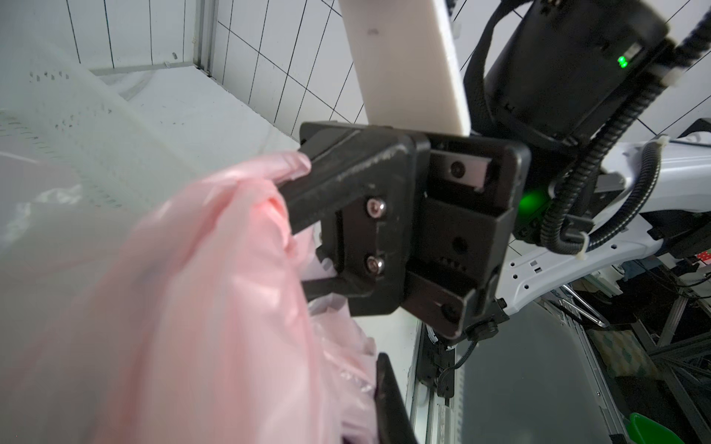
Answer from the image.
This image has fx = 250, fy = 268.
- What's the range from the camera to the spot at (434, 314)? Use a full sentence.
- From the lens, the spot at (434, 314) is about 10.1 cm away.
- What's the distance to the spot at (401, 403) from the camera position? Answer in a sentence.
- The camera's distance to the spot at (401, 403) comes out to 7.0 cm.
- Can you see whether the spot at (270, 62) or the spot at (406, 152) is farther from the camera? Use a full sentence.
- Comparing how far the spot at (270, 62) and the spot at (406, 152) are from the camera, the farther is the spot at (270, 62).
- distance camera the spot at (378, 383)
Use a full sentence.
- The image puts the spot at (378, 383) at a depth of 7.6 cm.
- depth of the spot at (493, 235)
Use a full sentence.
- Along the camera's viewing axis, the spot at (493, 235) is 8.5 cm out.
